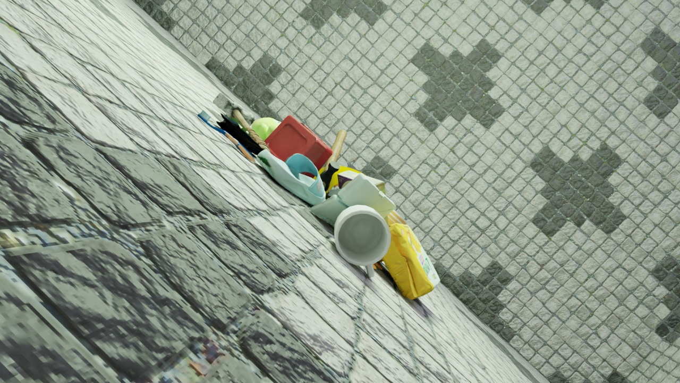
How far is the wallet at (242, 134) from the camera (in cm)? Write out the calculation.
Edges: (221, 114), (262, 149)
Actual size ~ 11.3 cm
Apparent size = sqrt((262 - 221)**2 + (149 - 114)**2) = 54 px
Focal length ~ 490 px
Depth = focal length * actual size / apparent size = 490 * 11.3 / 54 = 102.5 cm
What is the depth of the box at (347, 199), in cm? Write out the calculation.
Edges: (325, 221), (376, 186)
Actual size ~ 13.2 cm
Apparent size = sqrt((376 - 325)**2 + (221 - 186)**2) = 62 px
Depth = focal length * actual size / apparent size = 490 * 13.2 / 62 = 104.3 cm
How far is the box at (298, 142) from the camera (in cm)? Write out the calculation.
Edges: (275, 128), (320, 168)
Actual size ~ 15.0 cm
Apparent size = sqrt((320 - 275)**2 + (168 - 128)**2) = 60 px
Depth = focal length * actual size / apparent size = 490 * 15.0 / 60 = 122.5 cm
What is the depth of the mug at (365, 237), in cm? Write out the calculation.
Edges: (337, 217), (386, 252)
Actual size ~ 10.4 cm
Apparent size = sqrt((386 - 337)**2 + (252 - 217)**2) = 60 px
Depth = focal length * actual size / apparent size = 490 * 10.4 / 60 = 84.9 cm
